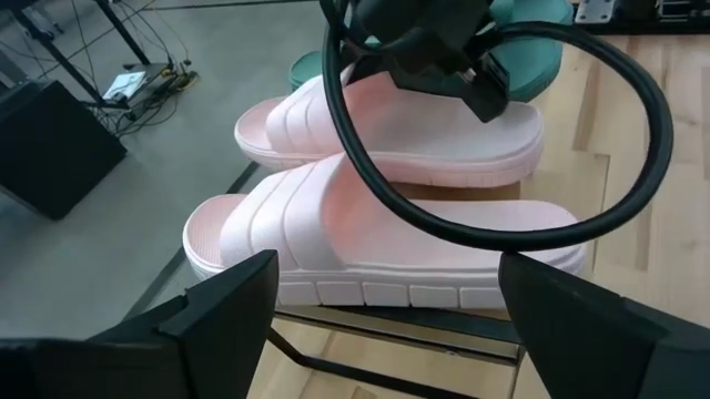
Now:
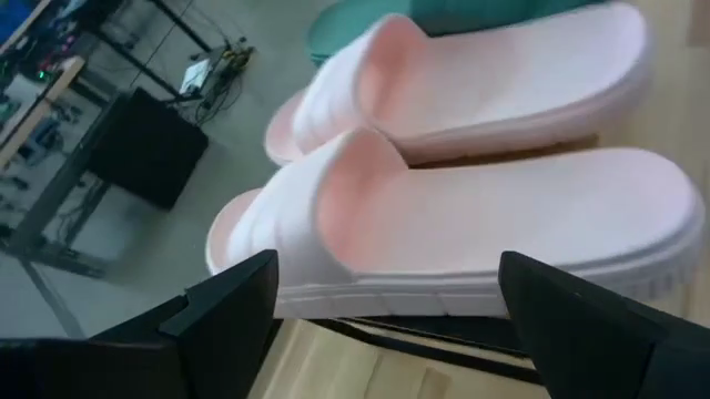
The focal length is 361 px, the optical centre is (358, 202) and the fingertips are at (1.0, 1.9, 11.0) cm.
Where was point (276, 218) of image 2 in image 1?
[282, 213]
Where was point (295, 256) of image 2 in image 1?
[298, 245]
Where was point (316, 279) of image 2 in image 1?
[311, 265]
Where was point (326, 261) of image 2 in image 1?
[325, 249]
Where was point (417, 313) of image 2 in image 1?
[385, 303]
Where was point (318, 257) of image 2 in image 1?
[319, 246]
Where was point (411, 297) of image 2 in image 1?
[386, 287]
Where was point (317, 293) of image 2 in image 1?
[308, 278]
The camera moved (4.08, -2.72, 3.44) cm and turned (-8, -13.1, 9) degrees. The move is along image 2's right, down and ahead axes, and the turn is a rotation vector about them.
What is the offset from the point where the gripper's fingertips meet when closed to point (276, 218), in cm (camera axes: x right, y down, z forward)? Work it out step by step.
In image 1: (282, 213)
Lens distortion: small
With the camera's turn undone = (282, 213) rotated by (8, 13.1, -9) degrees = (364, 168)
Disparity in x = 364 - 276 = 88 px
Pixels from centre = 364 - 358 = 6 px
Depth = (focal length * move right - pixels from centre * move ahead) / disparity = (361 * 4.08 - 6 * 3.44) / 88 = (1472.88 - 20.64) / 88 = 1452.24 / 88 = 16.5 cm
Right of the camera = (x - centre x) * depth / focal length = (276 - 358) * 16.5 / 361 = -3.7 cm
Down from the camera = (y - centre y) * depth / focal length = (218 - 202) * 16.5 / 361 = 0.7 cm
Offset = (right, down, depth) - fingertips = (-3.7, 0.7, 16.5) - (1.0, 1.9, 11.0) = (-4.7, -1.2, 5.5) cm
Is that point where the fingertips would close? no
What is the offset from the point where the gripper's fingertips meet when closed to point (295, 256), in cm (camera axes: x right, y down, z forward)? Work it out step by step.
In image 1: (298, 245)
Lens distortion: small
With the camera's turn undone = (298, 245) rotated by (8, 13.1, -9) degrees = (384, 196)
Disparity in x = 384 - 295 = 89 px
Pixels from centre = 384 - 358 = 26 px
Depth = (focal length * move right - pixels from centre * move ahead) / disparity = (361 * 4.08 - 26 * 3.44) / 89 = (1472.88 - 89.44) / 89 = 1383.44 / 89 = 15.5 cm
Right of the camera = (x - centre x) * depth / focal length = (295 - 358) * 15.5 / 361 = -2.7 cm
Down from the camera = (y - centre y) * depth / focal length = (256 - 202) * 15.5 / 361 = 2.3 cm
Offset = (right, down, depth) - fingertips = (-2.7, 2.3, 15.5) - (1.0, 1.9, 11.0) = (-3.7, 0.4, 4.5) cm
Is that point where the fingertips would close? no
